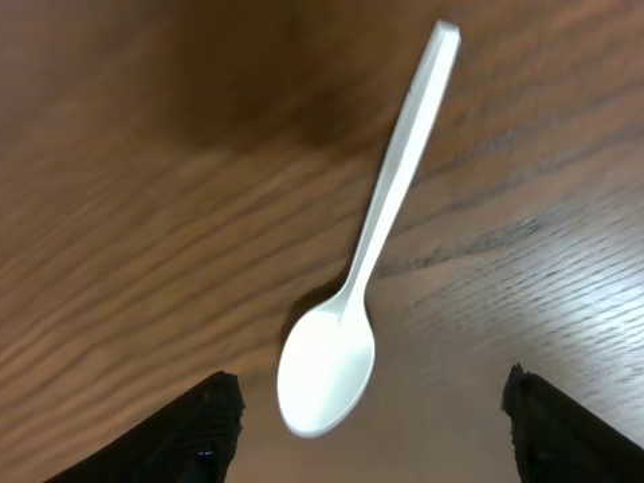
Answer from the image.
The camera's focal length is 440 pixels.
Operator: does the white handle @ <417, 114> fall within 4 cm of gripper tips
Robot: No
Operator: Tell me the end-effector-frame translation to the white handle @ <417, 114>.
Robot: 1.8 cm to the right, 4.5 cm up, 8.7 cm forward
